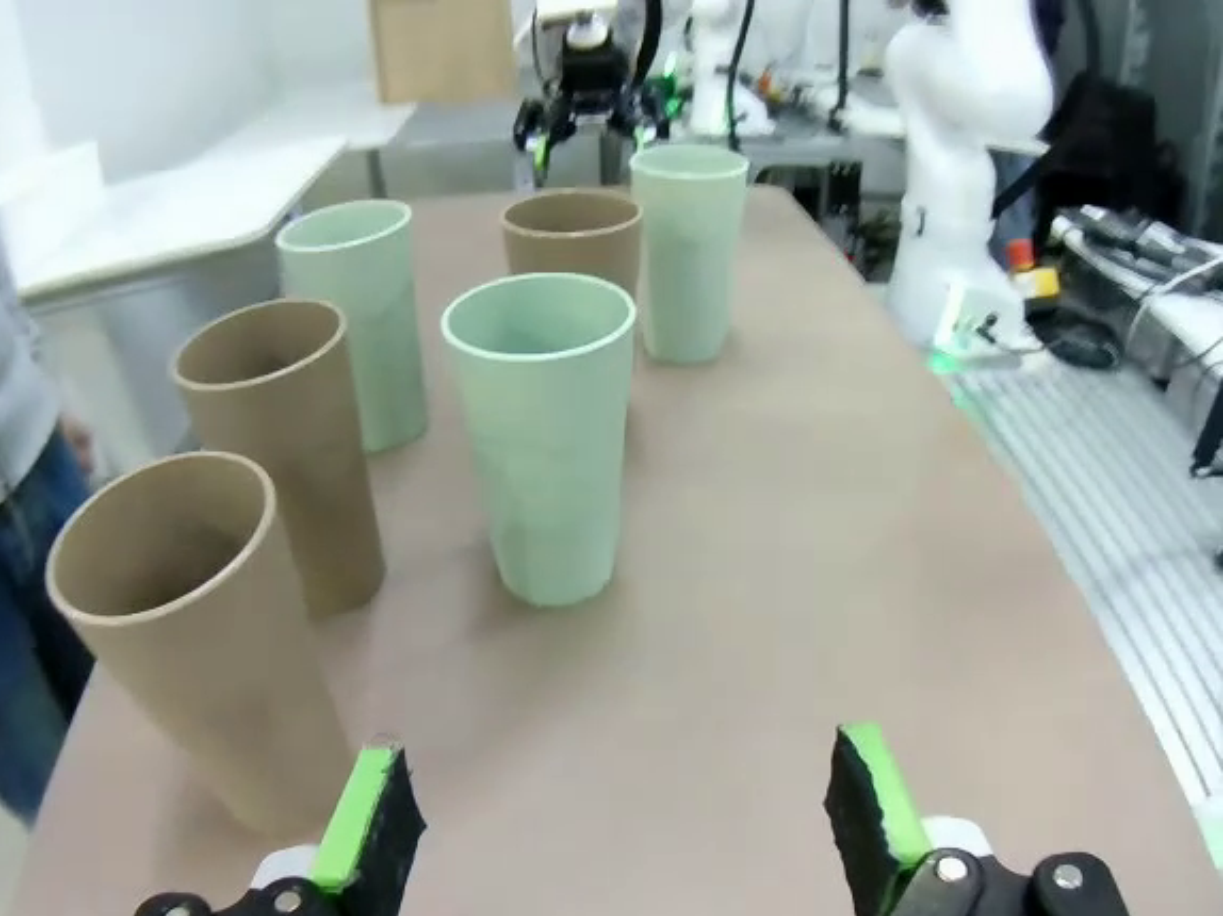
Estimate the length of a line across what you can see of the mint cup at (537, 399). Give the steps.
Actual size ≈ 17.5 cm
Opposite edges: (537, 273), (537, 606)
Size in the image = 606 - 273 = 333 px
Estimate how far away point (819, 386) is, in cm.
57.9
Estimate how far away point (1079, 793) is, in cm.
29.9
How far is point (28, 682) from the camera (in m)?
0.603
